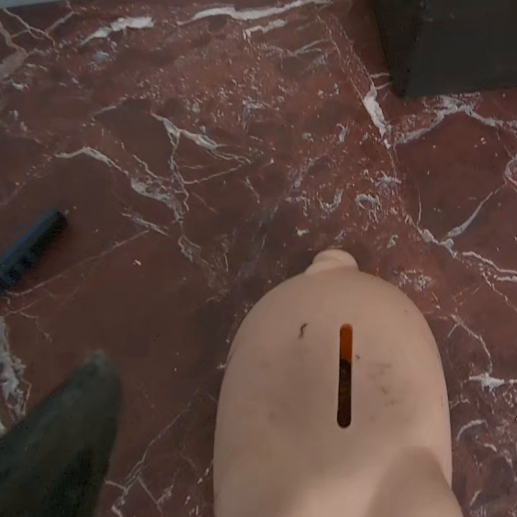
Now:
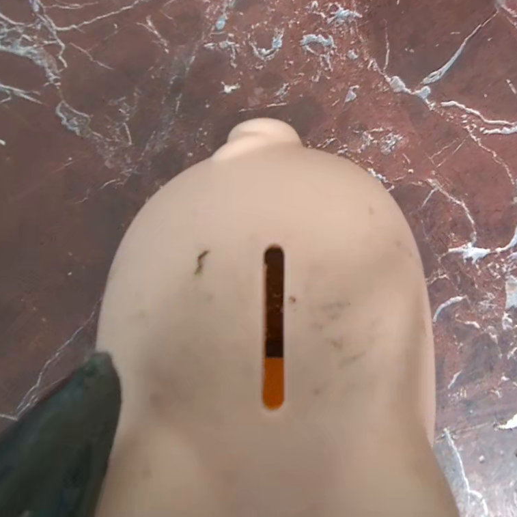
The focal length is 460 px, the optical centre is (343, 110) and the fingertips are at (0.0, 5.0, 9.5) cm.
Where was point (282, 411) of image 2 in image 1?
[350, 429]
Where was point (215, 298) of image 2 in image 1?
[311, 352]
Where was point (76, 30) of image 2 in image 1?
[197, 184]
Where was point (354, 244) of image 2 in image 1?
[396, 330]
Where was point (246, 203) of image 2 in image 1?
[329, 298]
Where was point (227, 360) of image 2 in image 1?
[316, 392]
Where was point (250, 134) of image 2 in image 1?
[328, 258]
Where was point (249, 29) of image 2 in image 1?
[318, 188]
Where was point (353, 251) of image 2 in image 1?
[395, 334]
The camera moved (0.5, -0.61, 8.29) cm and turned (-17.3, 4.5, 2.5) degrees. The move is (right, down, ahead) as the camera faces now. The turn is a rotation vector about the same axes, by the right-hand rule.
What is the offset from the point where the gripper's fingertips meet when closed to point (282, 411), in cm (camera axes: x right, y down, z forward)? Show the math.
Match in image 1: (350, 429)
Lens distortion: small
Corrected for the turn = (350, 429) rotated by (17.3, -4.5, -2.5) degrees = (324, 255)
Disparity in y = 255 - 411 = -156 px
Pixels from centre = 255 - 110 = 145 px
Depth = (focal length * move down - pixels from centre * move ahead) / disparity = (460 * (-0.61) - 145 * 8.29) / (-156) = (-280.6 - 1202.05) / (-156) = -1482.65 / (-156) = 9.5 cm
Right of the camera: about -1.3 cm
Down from the camera: about 5.8 cm
Offset = (right, down, depth) - fingertips = (-1.3, 5.8, 9.5) - (0.0, 5.0, 9.5) = (-1.3, 0.8, 0.0) cm
If I closed now, would that point be between the fingertips? yes
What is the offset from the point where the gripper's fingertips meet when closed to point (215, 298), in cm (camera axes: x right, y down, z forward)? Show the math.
Match in image 1: (311, 352)
Lens distortion: small, but non-square pixels can throw off triangulation
Depth by eye: about 10.8 cm
Right of the camera: about -3.0 cm
Down from the camera: about 4.1 cm
Offset = (right, down, depth) - fingertips = (-3.0, 4.1, 10.8) - (0.0, 5.0, 9.5) = (-3.0, -0.9, 1.3) cm
If I closed now, would that point be between the fingertips? no
